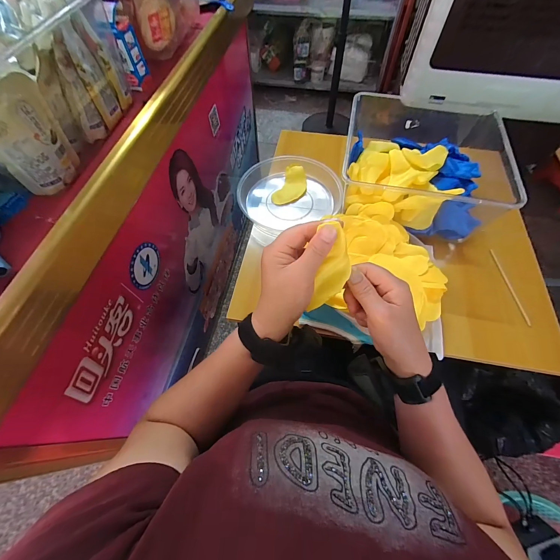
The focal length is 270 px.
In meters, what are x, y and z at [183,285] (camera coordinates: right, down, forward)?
(-0.242, 0.013, 0.664)

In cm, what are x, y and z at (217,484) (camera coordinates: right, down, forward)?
(-4.9, 15.9, 20.7)

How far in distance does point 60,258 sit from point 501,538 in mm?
582

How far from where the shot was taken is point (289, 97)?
1607 mm

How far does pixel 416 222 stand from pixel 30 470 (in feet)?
2.31

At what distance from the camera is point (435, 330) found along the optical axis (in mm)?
472

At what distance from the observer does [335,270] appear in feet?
0.97

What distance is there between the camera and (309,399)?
0.38 meters

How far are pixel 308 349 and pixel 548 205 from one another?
1.35m

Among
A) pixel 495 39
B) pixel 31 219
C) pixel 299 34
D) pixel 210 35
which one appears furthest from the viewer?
pixel 299 34

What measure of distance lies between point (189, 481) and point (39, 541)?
0.09 metres

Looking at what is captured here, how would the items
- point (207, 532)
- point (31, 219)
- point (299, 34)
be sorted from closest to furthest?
point (207, 532) → point (31, 219) → point (299, 34)

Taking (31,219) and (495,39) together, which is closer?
(31,219)

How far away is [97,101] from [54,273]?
0.27 metres

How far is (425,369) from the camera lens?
0.970ft

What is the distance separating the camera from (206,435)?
319mm

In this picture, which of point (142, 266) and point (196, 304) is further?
point (196, 304)

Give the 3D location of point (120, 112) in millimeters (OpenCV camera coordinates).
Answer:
(-267, -281, 445)

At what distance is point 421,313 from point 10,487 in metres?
1.17

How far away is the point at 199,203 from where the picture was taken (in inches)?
26.87

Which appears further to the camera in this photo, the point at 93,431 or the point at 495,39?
the point at 495,39

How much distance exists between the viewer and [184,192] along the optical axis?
1.961 ft

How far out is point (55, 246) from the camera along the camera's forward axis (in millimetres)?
311
